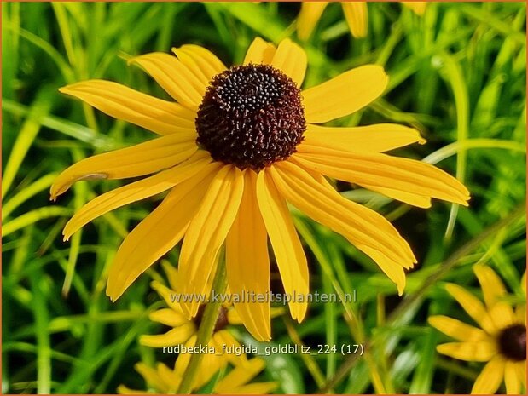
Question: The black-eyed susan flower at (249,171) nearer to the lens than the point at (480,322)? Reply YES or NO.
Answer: YES

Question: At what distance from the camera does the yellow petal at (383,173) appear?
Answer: around 15.1 centimetres

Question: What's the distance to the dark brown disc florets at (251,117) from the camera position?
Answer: around 14.7 centimetres

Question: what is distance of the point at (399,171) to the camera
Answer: around 15.1 centimetres

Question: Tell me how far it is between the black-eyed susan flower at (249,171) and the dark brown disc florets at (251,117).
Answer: around 0.8 centimetres

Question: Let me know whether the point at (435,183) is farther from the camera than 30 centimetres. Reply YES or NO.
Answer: NO

